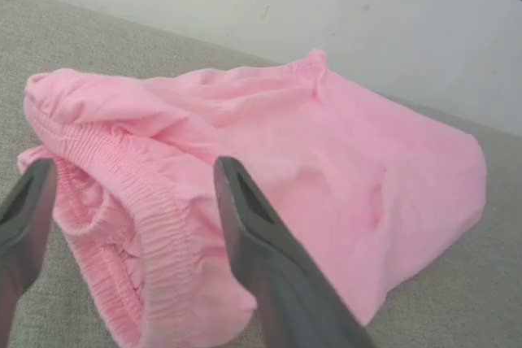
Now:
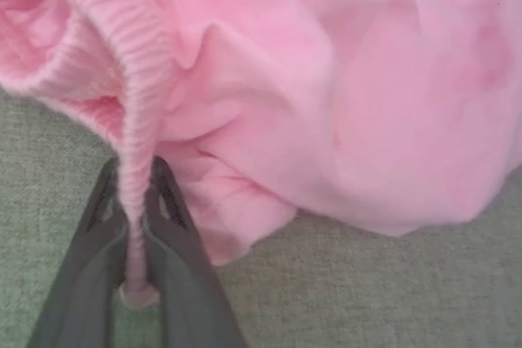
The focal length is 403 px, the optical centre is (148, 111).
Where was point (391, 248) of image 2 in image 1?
hidden
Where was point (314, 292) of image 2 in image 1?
out of view
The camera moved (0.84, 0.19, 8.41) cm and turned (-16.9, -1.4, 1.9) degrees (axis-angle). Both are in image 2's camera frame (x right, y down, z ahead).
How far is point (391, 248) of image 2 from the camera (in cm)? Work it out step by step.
Match in image 1: hidden, so can't triangulate
Estimated depth ≈ 12.1 cm
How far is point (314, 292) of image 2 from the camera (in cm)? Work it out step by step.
Match in image 1: out of view, so can't triangulate
Estimated depth ≈ 10.8 cm
